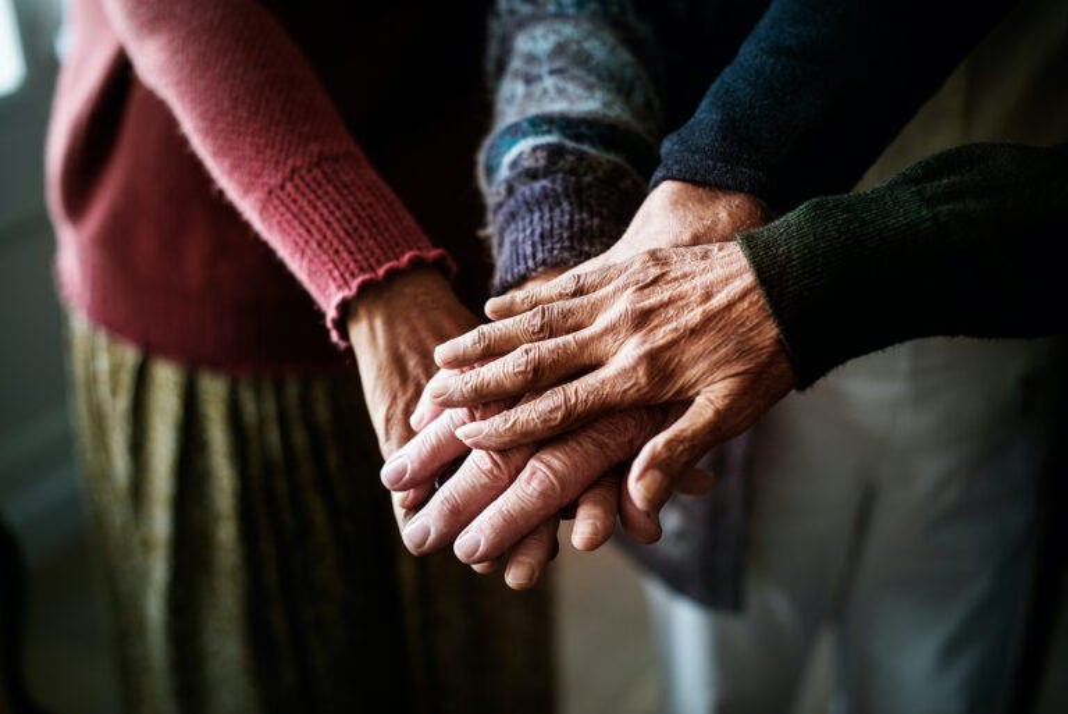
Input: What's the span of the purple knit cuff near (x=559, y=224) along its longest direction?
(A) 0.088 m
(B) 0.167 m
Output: A
